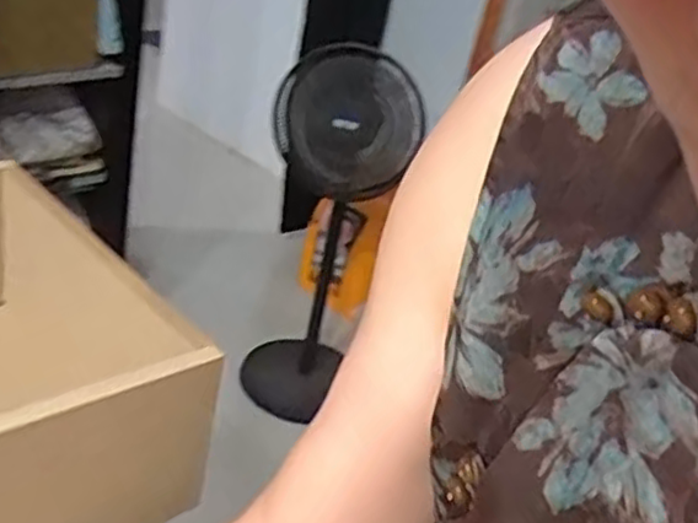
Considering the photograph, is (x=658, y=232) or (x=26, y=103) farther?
(x=26, y=103)

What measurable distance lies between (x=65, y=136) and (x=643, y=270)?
160.0 cm

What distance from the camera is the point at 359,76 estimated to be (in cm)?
170.7

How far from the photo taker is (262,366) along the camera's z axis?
1.977 m

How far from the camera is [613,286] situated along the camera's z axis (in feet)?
0.775

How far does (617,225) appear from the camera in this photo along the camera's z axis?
234 mm

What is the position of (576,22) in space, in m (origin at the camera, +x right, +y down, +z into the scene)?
(0.076, -0.079, 0.262)

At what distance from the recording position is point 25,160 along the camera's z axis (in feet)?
5.163

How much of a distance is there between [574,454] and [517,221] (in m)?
0.077

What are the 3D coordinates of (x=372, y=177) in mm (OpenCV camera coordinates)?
(54, -190, 1782)

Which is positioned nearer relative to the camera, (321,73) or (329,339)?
(321,73)

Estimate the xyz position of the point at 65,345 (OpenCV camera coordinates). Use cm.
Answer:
(-21.8, 6.5, 61.1)

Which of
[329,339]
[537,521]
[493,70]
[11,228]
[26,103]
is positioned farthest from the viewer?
[329,339]

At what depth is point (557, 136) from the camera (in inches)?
10.07

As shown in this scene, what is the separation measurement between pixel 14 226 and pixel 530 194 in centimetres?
45.9

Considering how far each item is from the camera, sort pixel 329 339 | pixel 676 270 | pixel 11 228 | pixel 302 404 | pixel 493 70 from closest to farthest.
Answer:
pixel 676 270
pixel 493 70
pixel 11 228
pixel 302 404
pixel 329 339

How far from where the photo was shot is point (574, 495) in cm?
24.3

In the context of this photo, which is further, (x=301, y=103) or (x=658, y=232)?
(x=301, y=103)

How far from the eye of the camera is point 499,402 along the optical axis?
0.275 meters

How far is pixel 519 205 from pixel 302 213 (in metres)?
2.191

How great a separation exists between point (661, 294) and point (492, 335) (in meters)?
0.065

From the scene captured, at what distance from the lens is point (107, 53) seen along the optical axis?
1.581m

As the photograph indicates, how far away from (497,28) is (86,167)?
90.1cm
